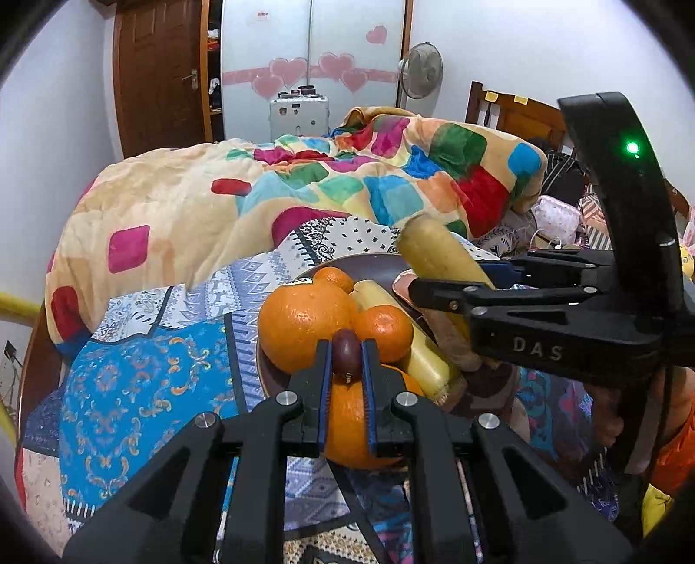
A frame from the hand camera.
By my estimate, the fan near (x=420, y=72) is 126 cm from the camera.
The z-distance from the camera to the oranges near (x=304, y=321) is 15 cm.
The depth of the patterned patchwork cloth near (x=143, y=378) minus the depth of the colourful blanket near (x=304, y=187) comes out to -35 cm.
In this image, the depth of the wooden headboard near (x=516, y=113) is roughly 101 cm.
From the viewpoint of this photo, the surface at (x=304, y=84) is 152 cm away.
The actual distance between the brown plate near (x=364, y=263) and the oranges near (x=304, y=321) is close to 12 cm.
